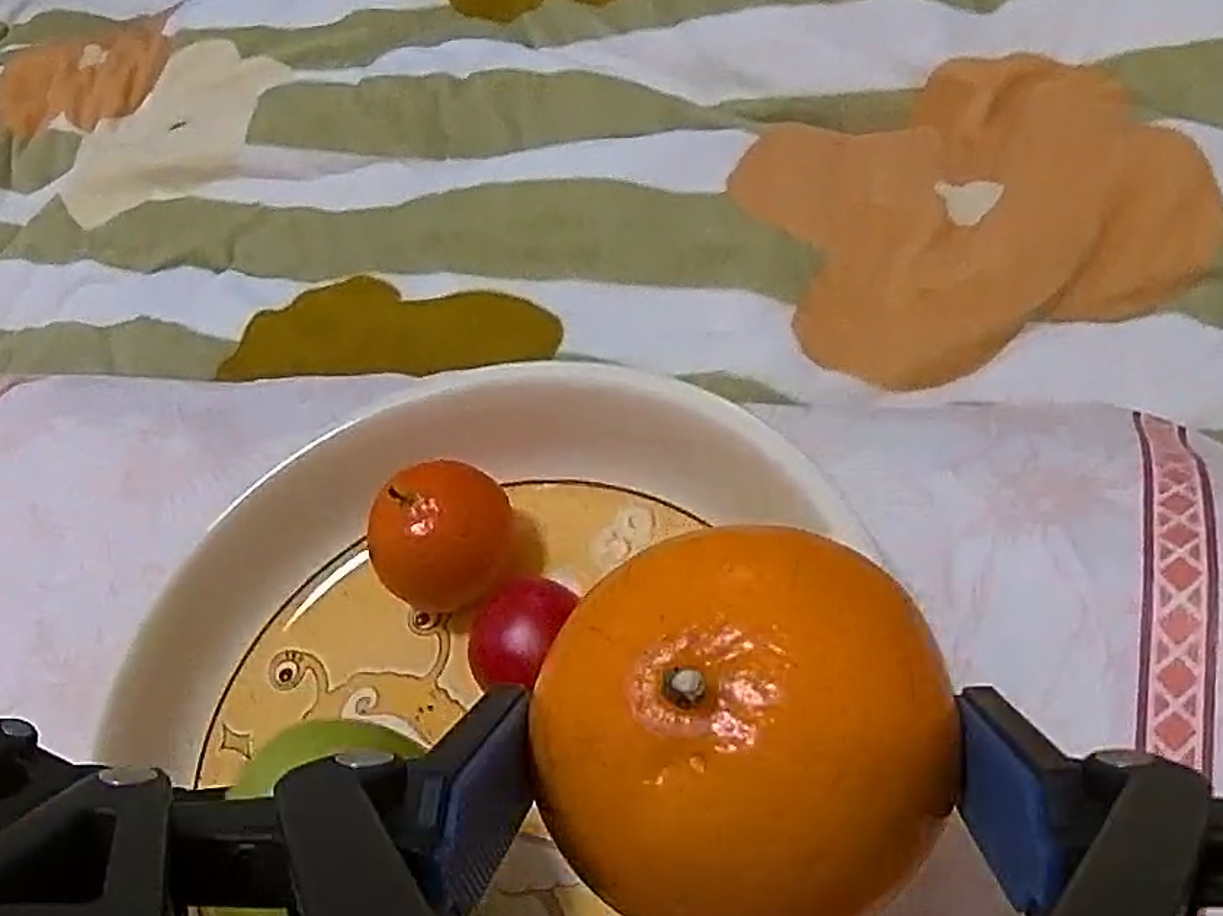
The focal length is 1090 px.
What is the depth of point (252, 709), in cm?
26.4
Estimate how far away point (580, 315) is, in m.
0.602
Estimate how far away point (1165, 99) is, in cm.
58.0
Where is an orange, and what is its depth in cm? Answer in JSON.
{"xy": [747, 726], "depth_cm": 11.3}
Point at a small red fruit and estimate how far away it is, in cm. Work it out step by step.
Position in the image: (513, 635)
Opposite edges: (482, 688), (543, 579)
Span in the image = √((543 − 482)² + (688 − 579)²) = 125 px
Actual span ≈ 2.9 cm
Distance = focal length × actual span ÷ span in the image = 1090 × 2.9 ÷ 125 = 25.3 cm
